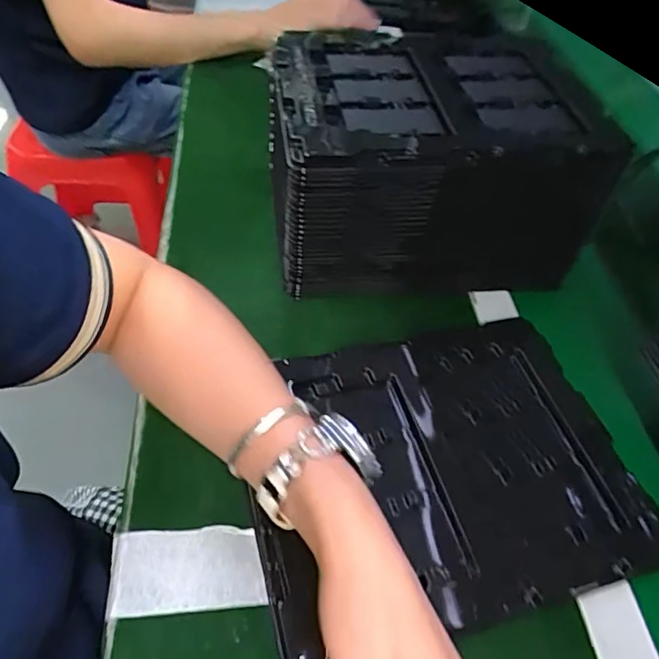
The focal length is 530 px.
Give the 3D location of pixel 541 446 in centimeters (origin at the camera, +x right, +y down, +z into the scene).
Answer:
(16.4, 9.0, 41.4)

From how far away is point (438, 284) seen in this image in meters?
0.510

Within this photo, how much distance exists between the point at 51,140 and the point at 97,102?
0.226m

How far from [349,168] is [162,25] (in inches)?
19.18

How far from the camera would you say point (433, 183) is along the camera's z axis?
1.389 feet

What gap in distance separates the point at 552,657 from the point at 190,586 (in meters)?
0.230

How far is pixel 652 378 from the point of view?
1.712 ft

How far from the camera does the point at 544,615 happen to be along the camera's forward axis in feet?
1.120

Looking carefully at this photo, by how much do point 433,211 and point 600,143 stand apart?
0.135 m

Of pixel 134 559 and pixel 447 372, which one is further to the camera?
pixel 447 372

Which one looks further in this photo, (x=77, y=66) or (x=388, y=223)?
(x=77, y=66)

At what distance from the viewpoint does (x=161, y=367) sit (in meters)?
0.320

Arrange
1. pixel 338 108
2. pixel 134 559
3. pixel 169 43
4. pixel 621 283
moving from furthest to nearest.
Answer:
pixel 169 43 → pixel 621 283 → pixel 338 108 → pixel 134 559

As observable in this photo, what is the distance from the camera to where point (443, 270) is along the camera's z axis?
0.499 m

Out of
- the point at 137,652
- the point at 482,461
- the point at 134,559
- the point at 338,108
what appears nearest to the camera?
the point at 137,652

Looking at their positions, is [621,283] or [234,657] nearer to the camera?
[234,657]

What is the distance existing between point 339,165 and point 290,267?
116mm

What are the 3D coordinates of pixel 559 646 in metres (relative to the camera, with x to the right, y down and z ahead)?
(0.144, 0.199, 0.335)

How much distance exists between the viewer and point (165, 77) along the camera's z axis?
1.007 m

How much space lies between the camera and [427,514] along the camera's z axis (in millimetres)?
372

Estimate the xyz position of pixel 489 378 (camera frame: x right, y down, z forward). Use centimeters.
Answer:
(13.4, 4.1, 44.7)

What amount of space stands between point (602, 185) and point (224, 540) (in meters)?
0.404

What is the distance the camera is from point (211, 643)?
319mm
